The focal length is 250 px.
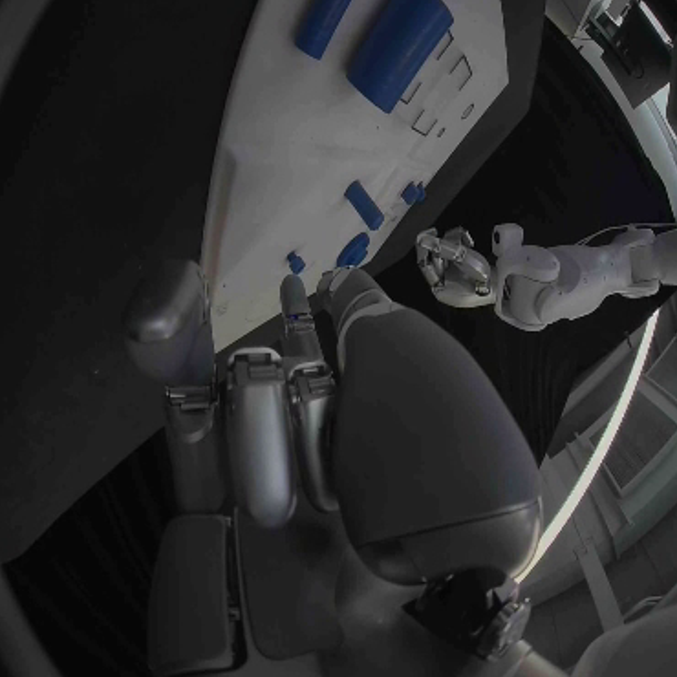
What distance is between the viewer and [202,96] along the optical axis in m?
0.077

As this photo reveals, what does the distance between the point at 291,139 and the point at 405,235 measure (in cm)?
48.4

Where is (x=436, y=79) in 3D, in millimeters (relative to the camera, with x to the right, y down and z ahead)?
(71, -159, 138)

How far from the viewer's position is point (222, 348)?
0.278 meters

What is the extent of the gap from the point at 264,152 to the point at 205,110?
0.037 meters

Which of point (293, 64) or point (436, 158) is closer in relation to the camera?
point (293, 64)

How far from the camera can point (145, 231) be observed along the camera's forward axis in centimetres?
10.4

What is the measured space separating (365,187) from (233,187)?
0.469ft

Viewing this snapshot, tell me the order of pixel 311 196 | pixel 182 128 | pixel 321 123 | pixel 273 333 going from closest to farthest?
pixel 182 128, pixel 321 123, pixel 311 196, pixel 273 333

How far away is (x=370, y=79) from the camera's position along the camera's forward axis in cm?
10.1

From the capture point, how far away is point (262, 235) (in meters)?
0.160

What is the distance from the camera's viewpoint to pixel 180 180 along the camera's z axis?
0.101 metres

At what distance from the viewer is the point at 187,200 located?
11.4cm

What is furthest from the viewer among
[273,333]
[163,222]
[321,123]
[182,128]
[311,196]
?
[273,333]

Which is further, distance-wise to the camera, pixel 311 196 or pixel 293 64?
pixel 311 196

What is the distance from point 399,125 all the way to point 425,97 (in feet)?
0.137

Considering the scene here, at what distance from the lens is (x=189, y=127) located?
0.084 metres

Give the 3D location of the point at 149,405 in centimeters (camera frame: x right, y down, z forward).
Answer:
(-22.1, 6.2, 23.7)

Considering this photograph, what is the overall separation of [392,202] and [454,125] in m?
0.121

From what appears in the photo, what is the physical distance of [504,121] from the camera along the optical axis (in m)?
0.390

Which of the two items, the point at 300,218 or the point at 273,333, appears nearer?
the point at 300,218

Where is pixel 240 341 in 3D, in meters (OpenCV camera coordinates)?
(-0.128, 0.003, 0.310)

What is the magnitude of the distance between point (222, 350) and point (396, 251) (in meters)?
0.504
